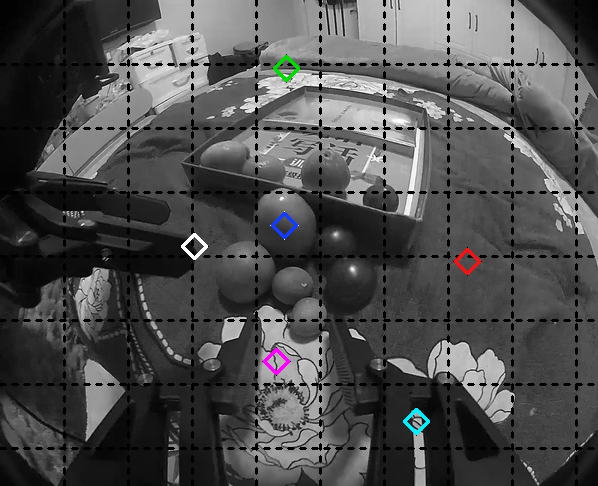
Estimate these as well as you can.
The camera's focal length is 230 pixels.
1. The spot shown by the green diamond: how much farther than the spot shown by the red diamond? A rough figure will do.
47 cm.
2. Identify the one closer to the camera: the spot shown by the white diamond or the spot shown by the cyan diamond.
The spot shown by the cyan diamond.
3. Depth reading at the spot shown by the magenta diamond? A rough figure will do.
13 cm.
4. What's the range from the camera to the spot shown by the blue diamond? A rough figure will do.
15 cm.
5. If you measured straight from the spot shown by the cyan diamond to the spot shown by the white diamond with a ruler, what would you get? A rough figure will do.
20 cm.
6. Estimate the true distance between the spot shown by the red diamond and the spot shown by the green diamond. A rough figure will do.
86 cm.
